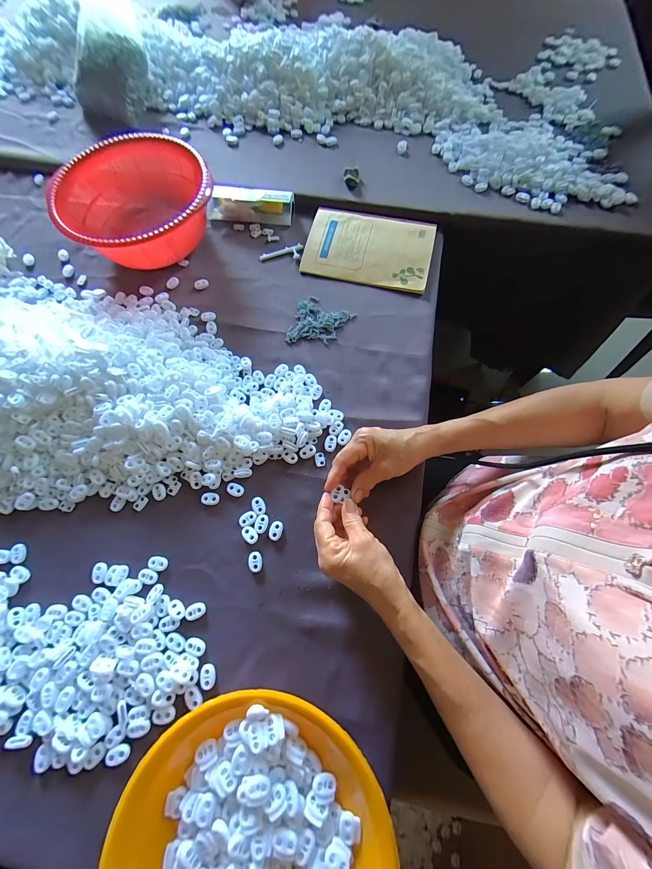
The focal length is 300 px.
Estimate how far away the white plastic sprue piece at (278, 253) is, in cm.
51.1
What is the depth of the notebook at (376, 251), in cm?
50.6
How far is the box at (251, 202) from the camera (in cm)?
53.0
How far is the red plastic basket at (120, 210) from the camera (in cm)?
49.9
